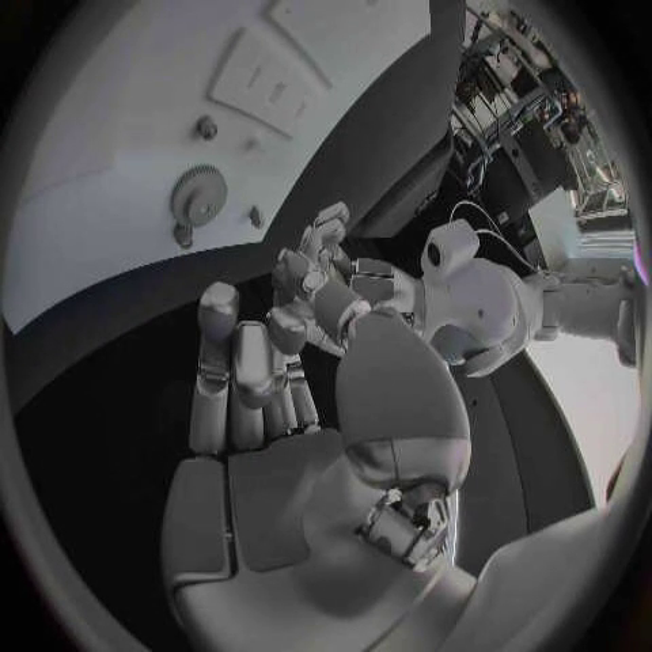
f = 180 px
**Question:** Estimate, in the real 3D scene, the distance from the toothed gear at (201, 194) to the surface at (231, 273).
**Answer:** ~9.1 inches

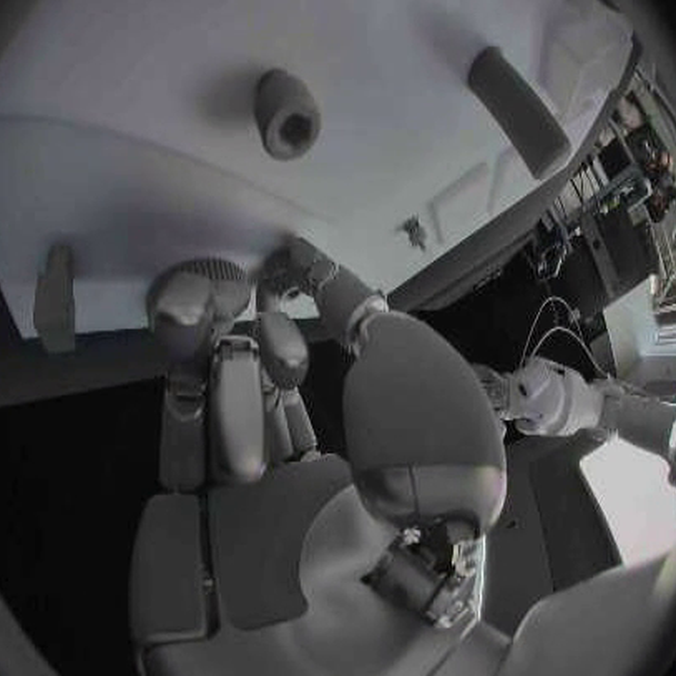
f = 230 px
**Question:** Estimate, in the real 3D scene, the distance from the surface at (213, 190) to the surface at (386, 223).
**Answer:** ~4.7 inches

